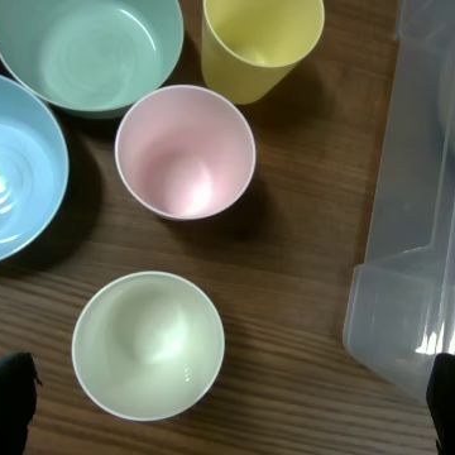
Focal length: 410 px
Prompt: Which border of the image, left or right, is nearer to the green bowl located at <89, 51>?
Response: left

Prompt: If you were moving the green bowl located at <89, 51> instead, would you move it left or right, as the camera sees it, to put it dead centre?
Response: right

